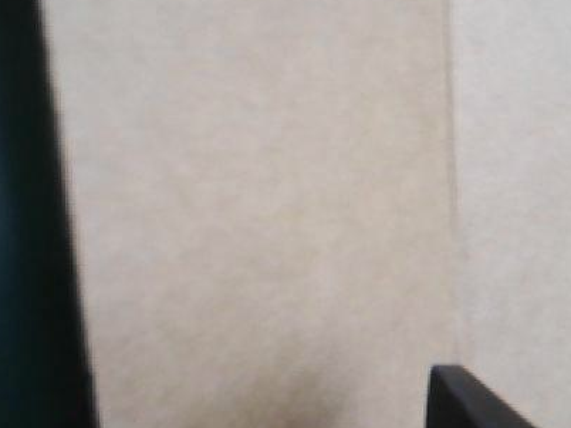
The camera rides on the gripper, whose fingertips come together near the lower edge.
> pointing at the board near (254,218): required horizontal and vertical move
left: 5 millimetres and up: 34 millimetres
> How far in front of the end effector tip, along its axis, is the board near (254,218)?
8 millimetres
